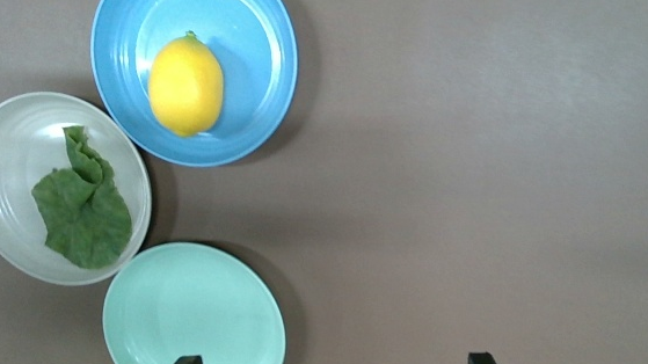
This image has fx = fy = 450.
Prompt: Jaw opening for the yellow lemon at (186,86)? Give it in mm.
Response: 68 mm.

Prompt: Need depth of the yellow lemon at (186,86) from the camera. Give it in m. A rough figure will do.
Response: 0.38 m.

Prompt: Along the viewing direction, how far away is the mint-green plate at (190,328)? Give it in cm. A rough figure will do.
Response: 48 cm.

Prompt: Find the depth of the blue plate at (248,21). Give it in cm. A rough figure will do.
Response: 42 cm.

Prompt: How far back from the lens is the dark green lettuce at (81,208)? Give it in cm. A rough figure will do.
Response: 46 cm.

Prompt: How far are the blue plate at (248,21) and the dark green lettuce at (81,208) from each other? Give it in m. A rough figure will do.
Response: 0.26 m.

